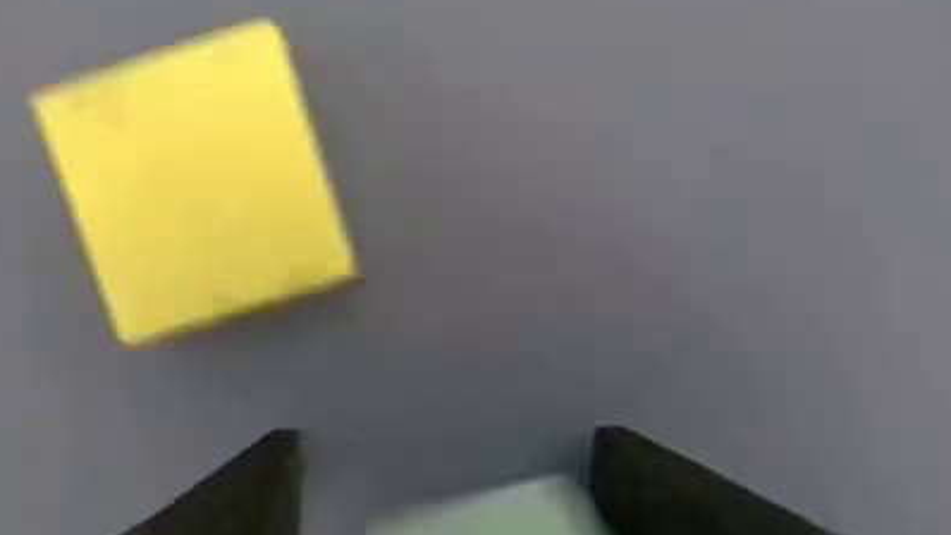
Q: Relative to the gripper, how far over to the left or right is the yellow cube? In mm, please.
A: 30 millimeters left.
Q: I'd like to know the vertical offset, gripper frame, from my fingers' line to the yellow cube. In mm, please.
A: 39 millimeters up.
